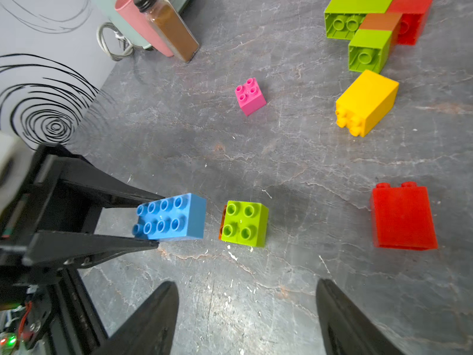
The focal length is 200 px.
<question>Compared with the yellow brick at (365,101), which side is the lime brick at (245,223) on in the image, left or right?</question>
<answer>Left.</answer>
<question>Ignoring horizontal offset, is the lime brick at (245,223) down or up from the yellow brick at (365,101) in the frame?</question>
<answer>Down.</answer>
<question>The yellow brick at (365,101) is the destination. Which way should the small pink studded plastic brick at (249,94) be pushed: left or right?</question>
<answer>Right.</answer>
